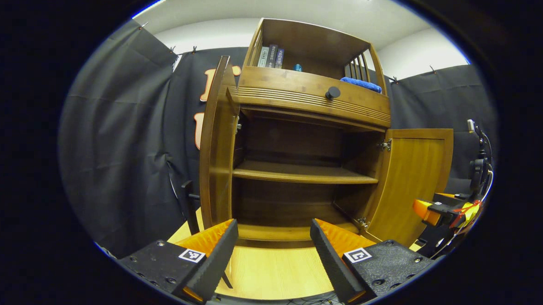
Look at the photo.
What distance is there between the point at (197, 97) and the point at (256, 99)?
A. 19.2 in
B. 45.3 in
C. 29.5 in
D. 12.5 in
C. 29.5 in
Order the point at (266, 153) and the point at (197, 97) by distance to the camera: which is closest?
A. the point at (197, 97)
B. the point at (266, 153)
B. the point at (266, 153)
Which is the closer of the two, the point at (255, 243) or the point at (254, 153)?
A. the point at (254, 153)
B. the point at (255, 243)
B. the point at (255, 243)
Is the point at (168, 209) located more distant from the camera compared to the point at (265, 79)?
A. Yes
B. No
A. Yes
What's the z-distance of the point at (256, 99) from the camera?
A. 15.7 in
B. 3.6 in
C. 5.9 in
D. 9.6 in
A. 15.7 in
